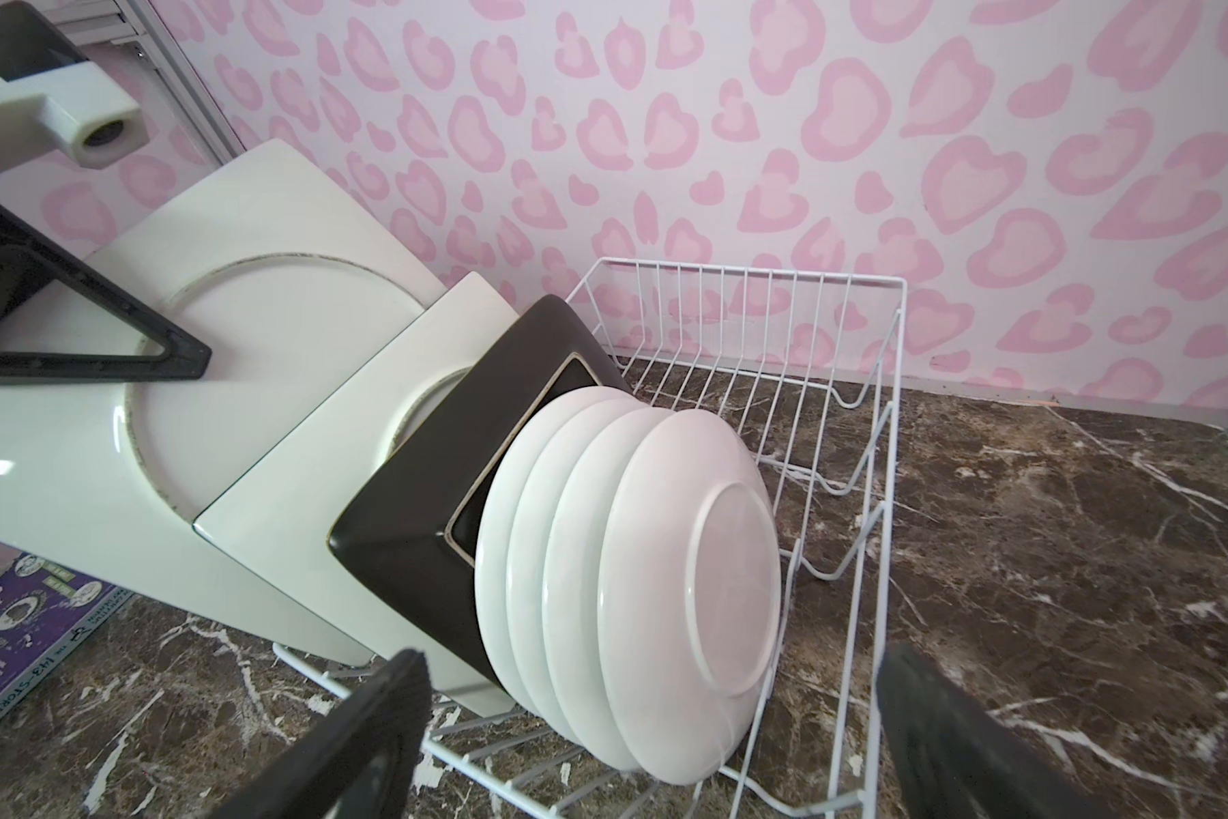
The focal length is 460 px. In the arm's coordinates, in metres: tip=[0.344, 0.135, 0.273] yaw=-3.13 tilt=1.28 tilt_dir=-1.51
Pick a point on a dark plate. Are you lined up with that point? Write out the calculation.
Dark plate: at (402, 538)
Spot straight below the gripper: below the image
Gap right in the image ≈ -0.127 m
Gap up in the image ≈ 0.085 m
Image right, in the arm's axes = (cos(yaw), sin(yaw)) = (cos(-3.13), sin(-3.13)) = (-1.000, -0.012)
Image up, in the arm's axes = (-sin(yaw), cos(yaw)) = (0.012, -1.000)
Move = gap right * image right + gap up * image up = -0.127 * (-1.000, -0.012) + 0.085 * (0.012, -1.000) = (0.128, -0.083) m
New position = tip + move = (0.344, 0.135) + (0.128, -0.083) = (0.472, 0.052) m
Length of the move = sqrt(0.128^2 + (-0.083)^2) = 0.153 m
Lined up (within 0.02 m)? 0.153 >= 0.02, so no
